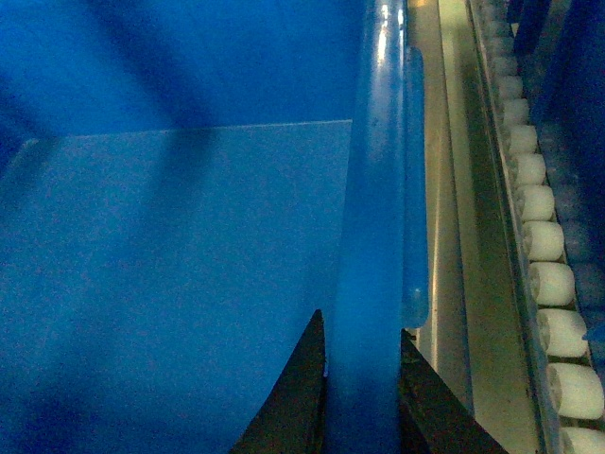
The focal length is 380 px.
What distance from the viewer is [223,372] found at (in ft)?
0.796

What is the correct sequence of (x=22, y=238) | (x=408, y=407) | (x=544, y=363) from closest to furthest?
(x=408, y=407)
(x=544, y=363)
(x=22, y=238)

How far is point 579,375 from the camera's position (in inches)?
8.84

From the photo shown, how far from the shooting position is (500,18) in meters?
0.455

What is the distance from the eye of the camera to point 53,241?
1.082 feet

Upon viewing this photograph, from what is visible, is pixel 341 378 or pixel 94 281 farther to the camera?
pixel 94 281

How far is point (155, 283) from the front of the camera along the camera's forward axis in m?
0.279

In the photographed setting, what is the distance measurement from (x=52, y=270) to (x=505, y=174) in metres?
0.398

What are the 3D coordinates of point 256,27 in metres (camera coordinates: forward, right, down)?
(0.272, -0.037, -0.149)

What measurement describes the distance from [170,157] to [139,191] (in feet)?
0.131

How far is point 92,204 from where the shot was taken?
0.333 metres

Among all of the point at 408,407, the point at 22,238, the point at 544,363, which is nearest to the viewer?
the point at 408,407

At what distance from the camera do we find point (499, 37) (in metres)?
0.443

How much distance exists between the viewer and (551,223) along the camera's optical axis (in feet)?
0.958

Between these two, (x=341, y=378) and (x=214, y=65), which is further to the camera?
(x=214, y=65)

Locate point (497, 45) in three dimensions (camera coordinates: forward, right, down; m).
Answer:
(0.435, 0.219, -0.217)

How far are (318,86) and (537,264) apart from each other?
8.33 inches

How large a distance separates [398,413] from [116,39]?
32.8 cm

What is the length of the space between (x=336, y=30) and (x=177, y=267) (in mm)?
206

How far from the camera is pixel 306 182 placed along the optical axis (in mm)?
291

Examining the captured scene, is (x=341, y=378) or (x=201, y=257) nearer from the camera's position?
(x=341, y=378)

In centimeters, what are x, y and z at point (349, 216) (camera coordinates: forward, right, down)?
(9.5, 1.0, -0.4)

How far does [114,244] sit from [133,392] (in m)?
0.123
